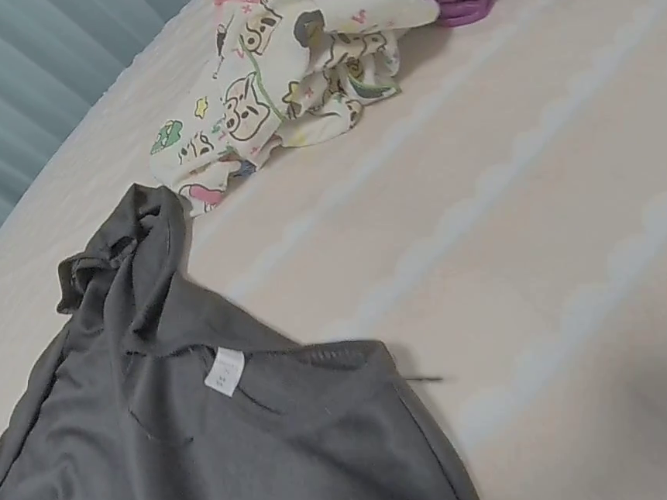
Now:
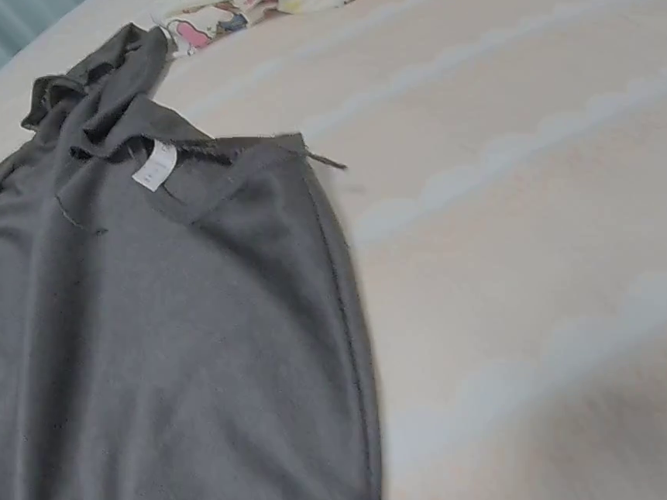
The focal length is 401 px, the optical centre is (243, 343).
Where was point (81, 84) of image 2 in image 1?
[105, 258]
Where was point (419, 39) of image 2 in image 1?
[447, 168]
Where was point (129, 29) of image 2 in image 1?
[136, 191]
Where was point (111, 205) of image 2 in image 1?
[188, 410]
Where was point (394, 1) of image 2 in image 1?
[402, 116]
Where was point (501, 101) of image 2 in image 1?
[558, 240]
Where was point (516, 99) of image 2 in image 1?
[571, 233]
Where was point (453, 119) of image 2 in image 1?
[517, 275]
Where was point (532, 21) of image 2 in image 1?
[551, 114]
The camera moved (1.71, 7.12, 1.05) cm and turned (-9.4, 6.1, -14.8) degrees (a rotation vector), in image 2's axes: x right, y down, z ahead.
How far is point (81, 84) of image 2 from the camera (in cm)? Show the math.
In image 1: (105, 258)
Lens distortion: too large to triangulate
Depth by eye: about 31.2 cm
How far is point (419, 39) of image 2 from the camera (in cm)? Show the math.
In image 1: (447, 168)
Lens distortion: too large to triangulate
Depth by eye: about 17.9 cm
